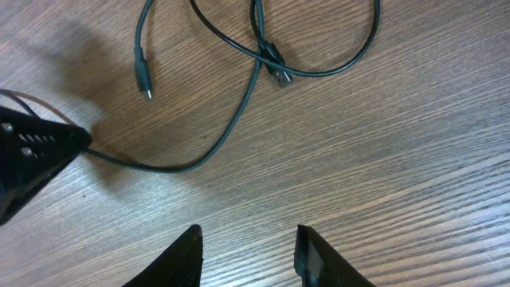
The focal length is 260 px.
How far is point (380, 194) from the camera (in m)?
0.185
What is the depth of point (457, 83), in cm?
16.7
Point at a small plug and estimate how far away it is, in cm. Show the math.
Position in the image: (142, 72)
Opposite edges: (138, 47), (146, 95)
Size in the image = sqrt((146 - 138)^2 + (95 - 47)^2) = 49 px
Actual size: about 3.9 cm
Distance from the camera = focal length * actual size / size in the image = 260 * 3.9 / 49 = 20.7 cm
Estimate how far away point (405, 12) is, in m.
0.169
